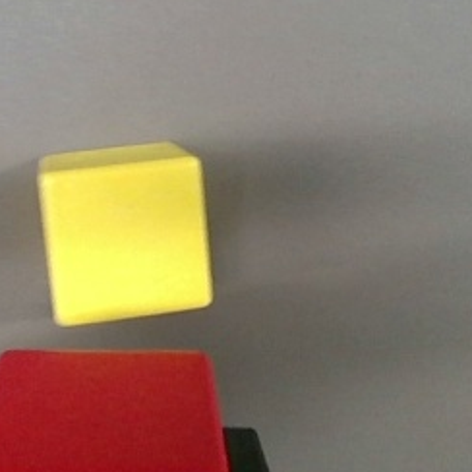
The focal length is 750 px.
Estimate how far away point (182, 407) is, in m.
0.157
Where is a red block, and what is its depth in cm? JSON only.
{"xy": [91, 465], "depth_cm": 13.9}
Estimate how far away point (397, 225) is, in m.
0.297
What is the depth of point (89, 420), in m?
0.152
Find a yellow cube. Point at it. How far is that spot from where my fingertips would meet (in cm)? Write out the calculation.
Where the fingertips would meet: at (96, 467), depth ≈ 16.4 cm
Yellow cube: at (126, 242), depth ≈ 23.5 cm
Forward = object depth − fingertip depth = 23.5 − 16.4 = 7.1 cm
Right of the fingertips ≈ 0.5 cm
Down from the fingertips ≈ -4.4 cm
Total distance = √(forward² + right² + down²) = √(7.1² + 0.5² + (-4.4)²) = 8.4 cm
